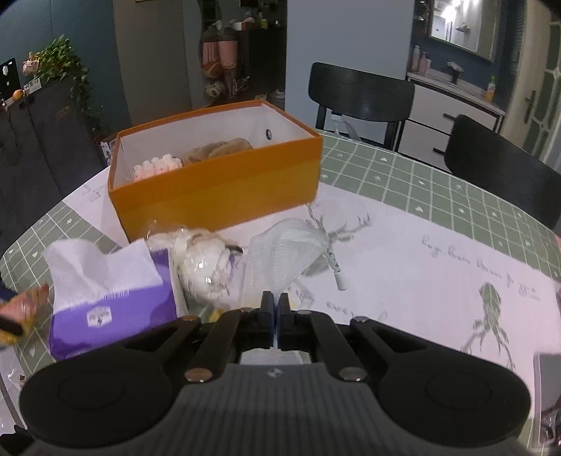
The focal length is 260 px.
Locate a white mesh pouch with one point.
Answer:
[284,252]

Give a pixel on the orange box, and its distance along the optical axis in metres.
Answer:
[217,182], 0.327 metres

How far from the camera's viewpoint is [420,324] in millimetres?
276

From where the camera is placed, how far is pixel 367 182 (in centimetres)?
48.2

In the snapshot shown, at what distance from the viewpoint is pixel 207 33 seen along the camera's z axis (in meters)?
2.24

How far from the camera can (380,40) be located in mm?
1309

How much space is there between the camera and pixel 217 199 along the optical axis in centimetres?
34.5

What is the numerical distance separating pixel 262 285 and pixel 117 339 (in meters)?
0.15

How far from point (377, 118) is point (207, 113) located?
0.73 m

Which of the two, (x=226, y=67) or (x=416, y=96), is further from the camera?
(x=226, y=67)

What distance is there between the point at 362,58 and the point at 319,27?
0.40 m

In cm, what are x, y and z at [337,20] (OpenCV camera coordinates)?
(42.4, -153.0, 134.9)

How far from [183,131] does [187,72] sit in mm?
2502

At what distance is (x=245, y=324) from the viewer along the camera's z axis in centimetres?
9.9

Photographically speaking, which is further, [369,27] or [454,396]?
[369,27]

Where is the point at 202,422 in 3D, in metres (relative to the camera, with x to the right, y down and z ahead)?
(-0.015, 0.036, 0.040)

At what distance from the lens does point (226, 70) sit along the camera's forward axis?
2.46 metres

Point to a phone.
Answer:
[547, 371]

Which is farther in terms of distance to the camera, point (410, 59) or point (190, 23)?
point (190, 23)

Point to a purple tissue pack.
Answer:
[108,298]

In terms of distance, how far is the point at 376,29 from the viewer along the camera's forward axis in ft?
4.17
